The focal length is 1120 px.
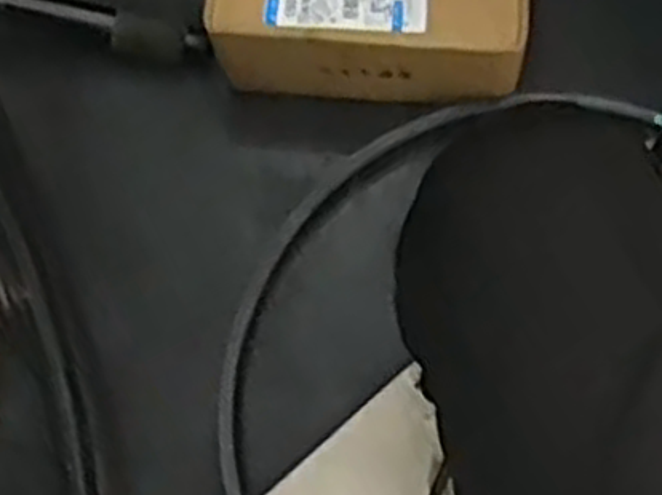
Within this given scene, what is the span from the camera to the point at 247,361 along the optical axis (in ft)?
3.28

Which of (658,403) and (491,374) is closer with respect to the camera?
(658,403)

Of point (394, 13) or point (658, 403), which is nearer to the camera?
point (658, 403)

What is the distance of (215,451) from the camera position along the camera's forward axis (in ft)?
3.23

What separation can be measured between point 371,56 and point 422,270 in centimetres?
50.9

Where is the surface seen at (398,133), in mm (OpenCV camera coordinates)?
(63, -107, 1039)

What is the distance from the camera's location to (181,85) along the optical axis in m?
1.07

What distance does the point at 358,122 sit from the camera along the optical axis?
3.456ft

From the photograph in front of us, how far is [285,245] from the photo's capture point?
102.4cm

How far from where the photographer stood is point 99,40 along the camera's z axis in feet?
3.46

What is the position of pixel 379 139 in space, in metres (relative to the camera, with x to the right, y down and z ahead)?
(0.046, -0.101, 1.044)

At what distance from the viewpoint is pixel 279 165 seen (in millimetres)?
1058

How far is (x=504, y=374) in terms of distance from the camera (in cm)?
51.1

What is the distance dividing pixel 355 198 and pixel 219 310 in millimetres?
162

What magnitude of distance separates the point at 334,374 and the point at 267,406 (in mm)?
66

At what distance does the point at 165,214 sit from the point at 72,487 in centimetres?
26.2

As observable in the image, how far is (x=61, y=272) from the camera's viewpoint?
1.00 m

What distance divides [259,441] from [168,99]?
33.3cm

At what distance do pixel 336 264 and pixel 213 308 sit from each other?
12.5cm

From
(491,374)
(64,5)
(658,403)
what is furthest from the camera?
(64,5)

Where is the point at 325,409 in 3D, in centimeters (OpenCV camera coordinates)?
(-0.5, 13.7, 96.5)

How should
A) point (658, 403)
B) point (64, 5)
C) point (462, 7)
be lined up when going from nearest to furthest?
point (658, 403) < point (462, 7) < point (64, 5)

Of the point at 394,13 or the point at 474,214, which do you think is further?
the point at 394,13
